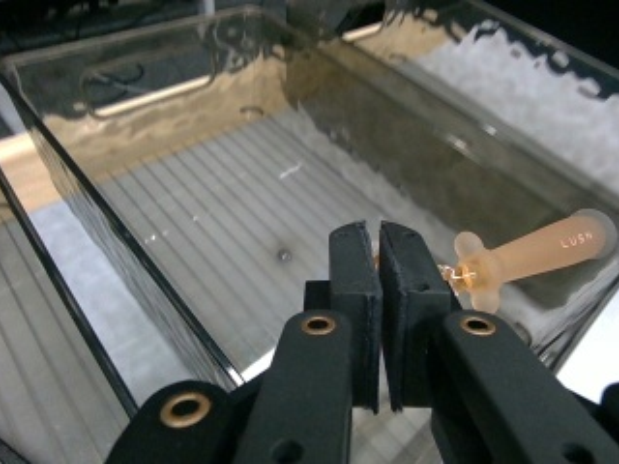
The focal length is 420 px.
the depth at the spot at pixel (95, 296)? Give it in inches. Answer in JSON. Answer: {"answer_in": 8.4}
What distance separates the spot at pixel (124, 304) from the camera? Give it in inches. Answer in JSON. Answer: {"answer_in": 8.4}
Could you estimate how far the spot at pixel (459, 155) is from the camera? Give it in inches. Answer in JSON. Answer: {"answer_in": 8.8}
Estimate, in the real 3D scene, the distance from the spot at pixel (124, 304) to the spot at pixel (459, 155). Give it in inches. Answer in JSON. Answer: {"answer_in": 7.5}
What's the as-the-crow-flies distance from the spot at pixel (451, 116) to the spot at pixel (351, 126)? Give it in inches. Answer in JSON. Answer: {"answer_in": 2.9}
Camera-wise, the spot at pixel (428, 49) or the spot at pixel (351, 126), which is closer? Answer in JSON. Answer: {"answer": "spot at pixel (351, 126)"}
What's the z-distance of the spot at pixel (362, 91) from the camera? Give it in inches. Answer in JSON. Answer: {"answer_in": 9.9}
